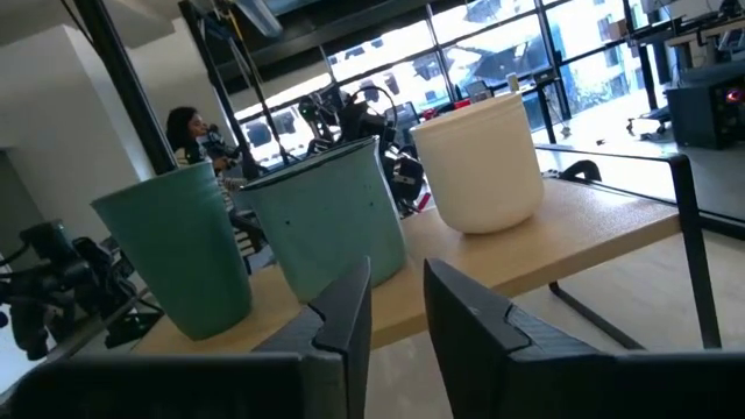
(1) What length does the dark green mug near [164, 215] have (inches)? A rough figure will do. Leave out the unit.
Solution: 5
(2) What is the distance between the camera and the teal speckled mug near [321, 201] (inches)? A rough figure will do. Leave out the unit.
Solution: 10
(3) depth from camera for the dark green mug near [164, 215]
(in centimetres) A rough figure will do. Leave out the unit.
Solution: 26
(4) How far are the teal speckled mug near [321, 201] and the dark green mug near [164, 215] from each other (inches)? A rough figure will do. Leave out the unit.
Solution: 4
